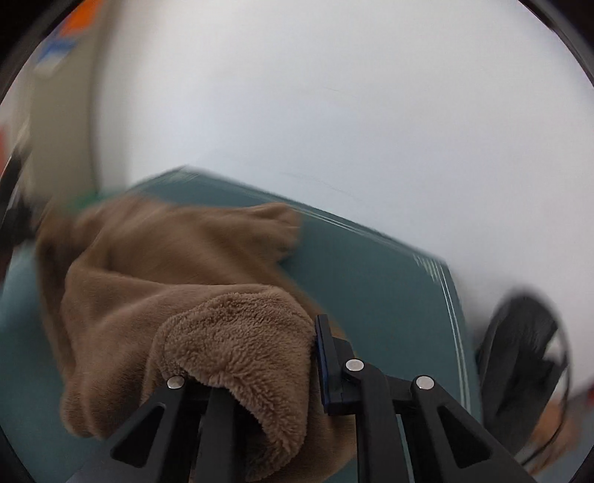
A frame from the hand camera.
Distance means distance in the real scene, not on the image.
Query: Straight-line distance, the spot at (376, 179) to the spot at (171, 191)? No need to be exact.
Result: They're about 49 cm apart.
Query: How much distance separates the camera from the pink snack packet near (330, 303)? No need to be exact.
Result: I can't spot any pink snack packet.
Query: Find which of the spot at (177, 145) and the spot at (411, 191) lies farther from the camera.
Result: That's the spot at (177, 145).
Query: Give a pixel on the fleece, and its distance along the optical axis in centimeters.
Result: (237, 334), 8 cm
